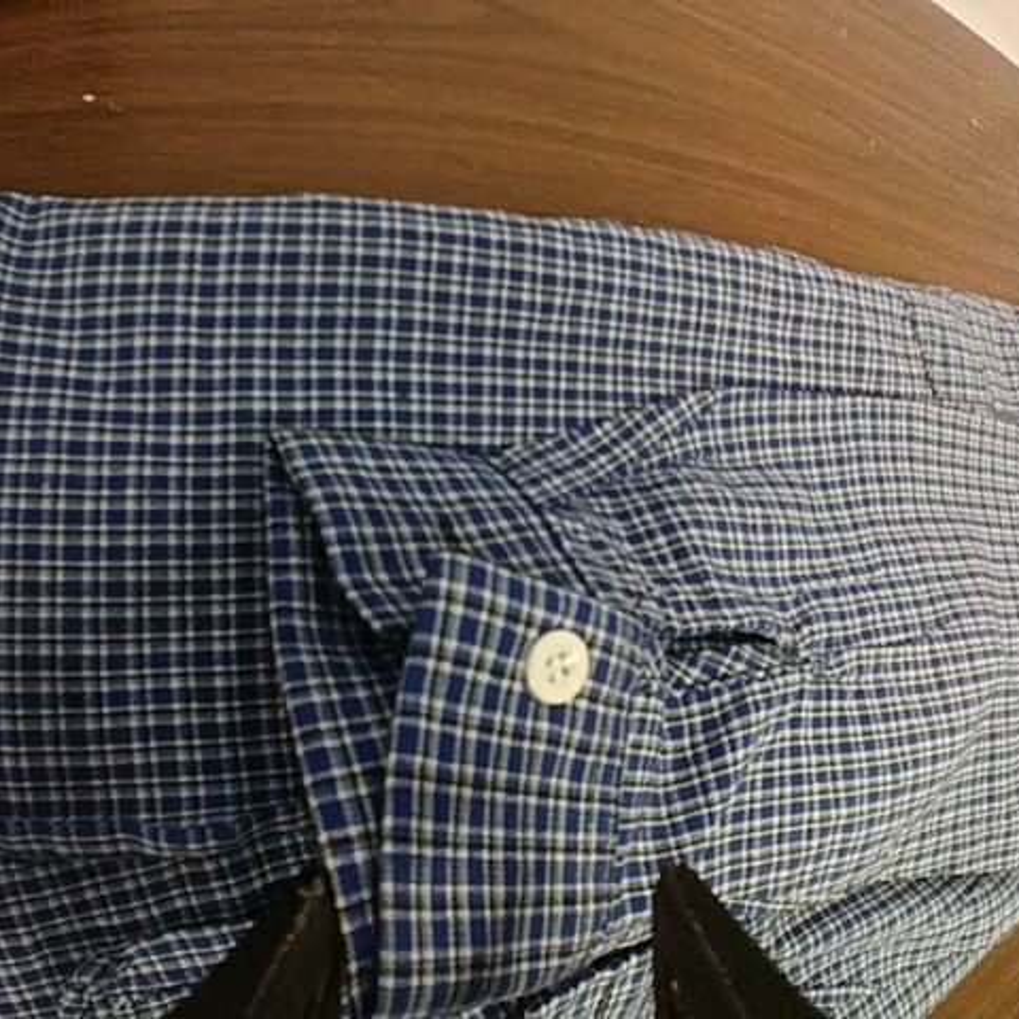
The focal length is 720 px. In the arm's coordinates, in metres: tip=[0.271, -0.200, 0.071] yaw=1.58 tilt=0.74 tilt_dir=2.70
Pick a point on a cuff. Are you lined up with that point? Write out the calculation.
Cuff: pixel (495, 826)
Where the gripper would land, going straight down: (492, 897)
Gap right in the picture ≈ 0.001 m
Gap up in the picture ≈ 0.011 m
Picture right, in the arm's axes = (cos(yaw), sin(yaw)) = (cos(1.58), sin(1.58)) = (-0.009, 1.000)
Picture up, in the arm's axes = (-sin(yaw), cos(yaw)) = (-1.000, -0.009)
Move = gap right × picture right + gap up × picture up = 0.001 × (-0.009, 1.000) + 0.011 × (-1.000, -0.009) = (-0.011, 0.001) m
Goal = tip + move = (0.271, -0.200) + (-0.011, 0.001) = (0.260, -0.199) m
Length of the move = √((-0.011)² + 0.001²) = 0.011 m
Lined up (within 0.02 m)? 0.011 < 0.02, so yes
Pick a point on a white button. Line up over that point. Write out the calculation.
White button: pixel (557, 663)
Where the gripper would land, going straight down: (492, 897)
Gap right in the picture ≈ 0.010 m
Gap up in the picture ≈ 0.036 m
Picture right, in the arm's axes = (cos(yaw), sin(yaw)) = (cos(1.58), sin(1.58)) = (-0.009, 1.000)
Picture up, in the arm's axes = (-sin(yaw), cos(yaw)) = (-1.000, -0.009)
Move = gap right × picture right + gap up × picture up = 0.010 × (-0.009, 1.000) + 0.036 × (-1.000, -0.009) = (-0.036, 0.010) m
Goal = tip + move = (0.271, -0.200) + (-0.036, 0.010) = (0.235, -0.190) m
Length of the move = √((-0.036)² + 0.010²) = 0.037 m
Lined up before the move (within 0.02 m)? 0.037 ≥ 0.02, so no
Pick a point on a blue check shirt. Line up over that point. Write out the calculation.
Blue check shirt: pixel (113, 468)
Where the gripper would land, going straight down: (492, 897)
Gap right in the picture ≈ -0.064 m
Gap up in the picture ≈ 0.073 m
Picture right, in the arm's axes = (cos(yaw), sin(yaw)) = (cos(1.58), sin(1.58)) = (-0.009, 1.000)
Picture up, in the arm's axes = (-sin(yaw), cos(yaw)) = (-1.000, -0.009)
Move = gap right × picture right + gap up × picture up = -0.064 × (-0.009, 1.000) + 0.073 × (-1.000, -0.009) = (-0.072, -0.065) m
Goal = tip + move = (0.271, -0.200) + (-0.072, -0.065) = (0.199, -0.265) m
Length of the move = √((-0.072)² + (-0.065)²) = 0.097 m
Lined up before the move (within 0.02 m)? 0.097 ≥ 0.02, so no
